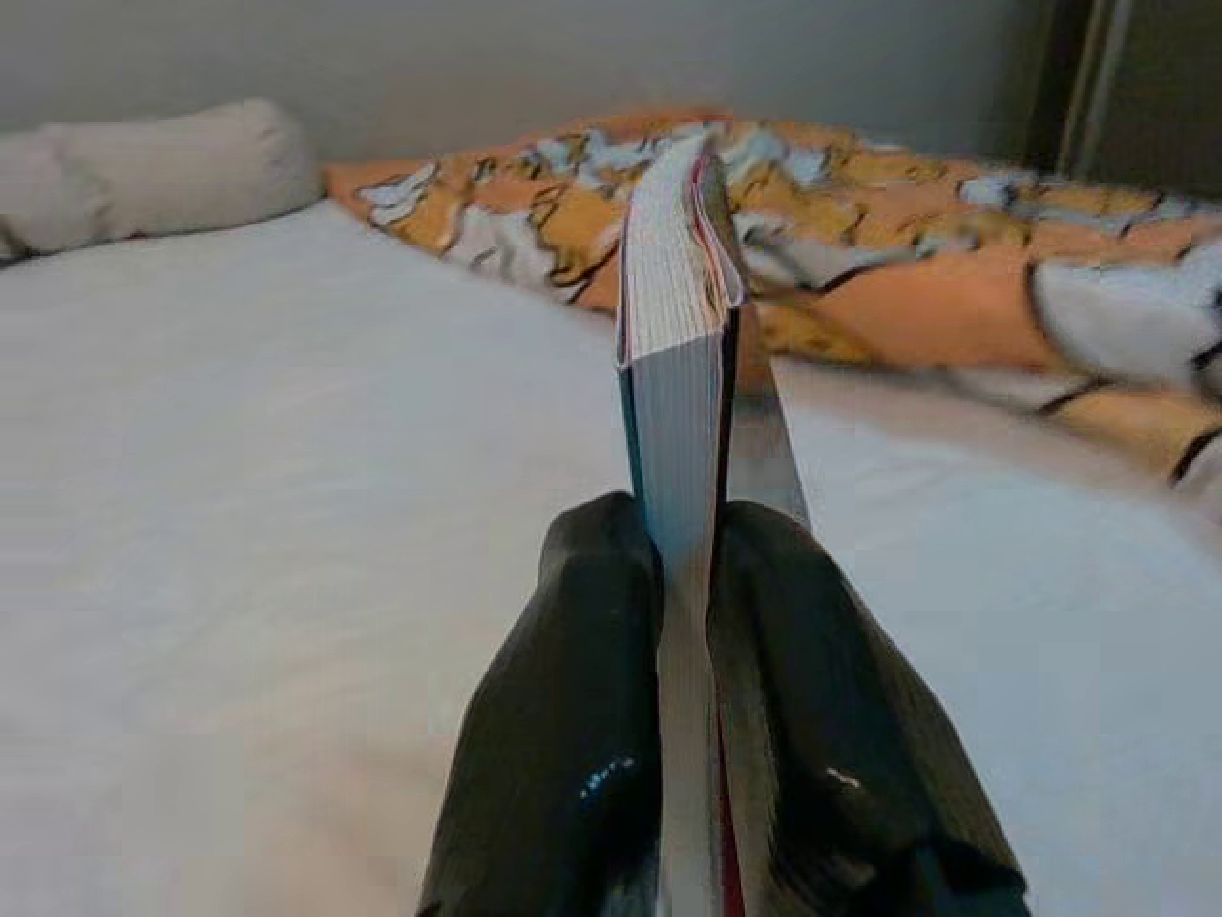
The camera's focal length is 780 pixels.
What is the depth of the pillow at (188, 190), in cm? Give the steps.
Physical size ≈ 13.4 cm
Endpoints: (179, 118), (193, 230)
Apparent size = √((193 - 179)² + (230 - 118)²) = 113 px
Distance from the camera = focal length × physical size / apparent size = 780 × 13.4 / 113 = 92.5 cm
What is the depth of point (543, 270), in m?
0.66
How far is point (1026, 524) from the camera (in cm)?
34.9
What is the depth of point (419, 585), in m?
0.36
